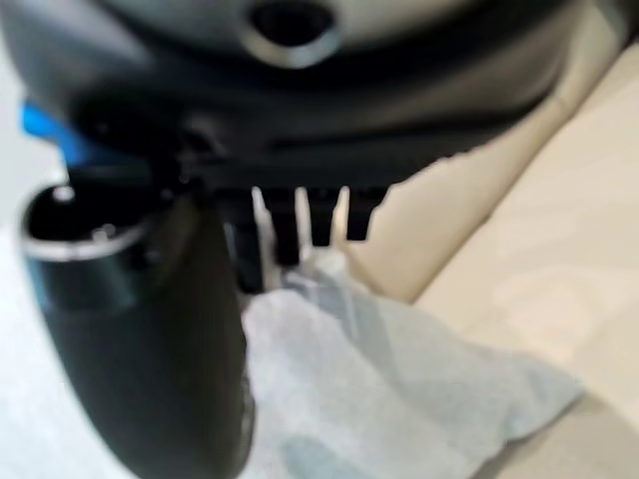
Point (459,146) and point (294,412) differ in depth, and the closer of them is point (459,146).
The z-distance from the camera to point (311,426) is 0.16 m.
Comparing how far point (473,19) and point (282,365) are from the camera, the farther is point (282,365).
